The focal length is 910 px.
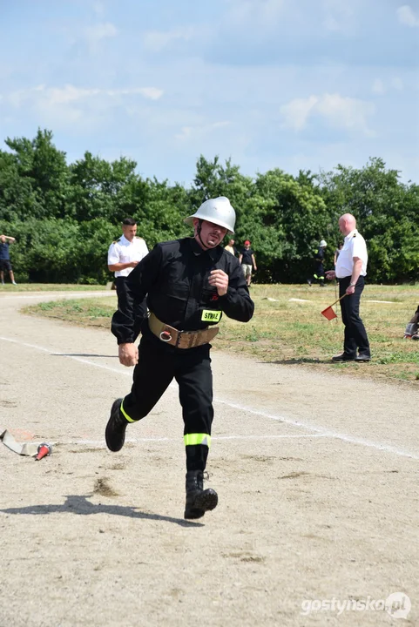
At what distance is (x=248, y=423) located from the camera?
8602 millimetres

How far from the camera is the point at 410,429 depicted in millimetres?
8352

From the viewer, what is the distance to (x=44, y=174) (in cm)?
6391

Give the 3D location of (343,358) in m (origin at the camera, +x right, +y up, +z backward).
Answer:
(2.01, -0.67, -13.55)

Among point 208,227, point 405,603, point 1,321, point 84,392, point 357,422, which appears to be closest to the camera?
point 405,603

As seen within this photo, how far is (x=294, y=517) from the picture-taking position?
527cm

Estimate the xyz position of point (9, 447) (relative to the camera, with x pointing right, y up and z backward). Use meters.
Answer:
(-1.45, -0.97, -6.57)

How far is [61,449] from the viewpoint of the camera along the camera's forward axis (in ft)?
23.7

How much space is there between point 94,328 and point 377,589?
16191 millimetres

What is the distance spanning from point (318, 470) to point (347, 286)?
6992mm

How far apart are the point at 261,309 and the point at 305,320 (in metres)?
3.97

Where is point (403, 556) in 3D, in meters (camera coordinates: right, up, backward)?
(0.98, -1.22, -4.57)

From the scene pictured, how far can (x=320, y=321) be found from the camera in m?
21.5

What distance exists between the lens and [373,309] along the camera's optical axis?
26344 mm

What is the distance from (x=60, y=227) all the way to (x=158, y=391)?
51432 millimetres

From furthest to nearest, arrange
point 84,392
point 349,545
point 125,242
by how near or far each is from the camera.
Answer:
point 125,242
point 84,392
point 349,545

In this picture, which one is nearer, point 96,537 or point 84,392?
point 96,537

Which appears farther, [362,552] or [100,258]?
[100,258]

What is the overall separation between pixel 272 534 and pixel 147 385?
1431 millimetres

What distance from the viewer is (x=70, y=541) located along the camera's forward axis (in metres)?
4.82

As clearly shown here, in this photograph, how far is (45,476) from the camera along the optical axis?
6.34 meters

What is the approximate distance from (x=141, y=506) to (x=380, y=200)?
6275 cm

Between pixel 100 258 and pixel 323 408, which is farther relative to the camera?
pixel 100 258
